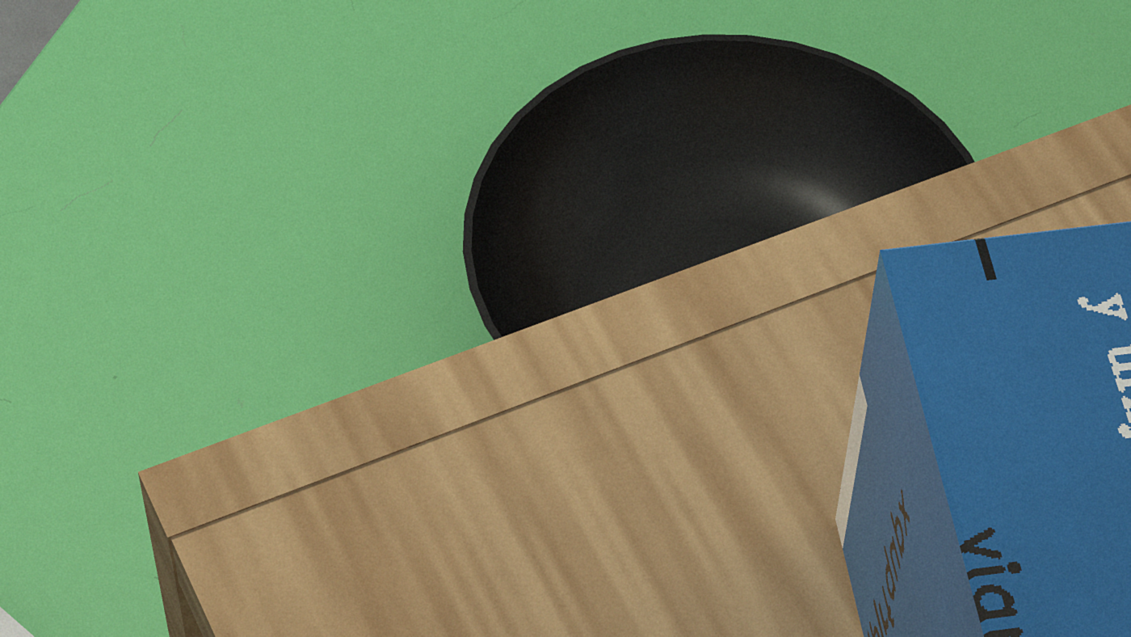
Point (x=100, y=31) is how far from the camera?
1115 millimeters
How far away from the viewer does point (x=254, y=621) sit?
492 millimeters
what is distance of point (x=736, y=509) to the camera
506 millimeters
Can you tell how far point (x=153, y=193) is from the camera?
1069 millimeters
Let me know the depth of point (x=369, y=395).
519 millimeters
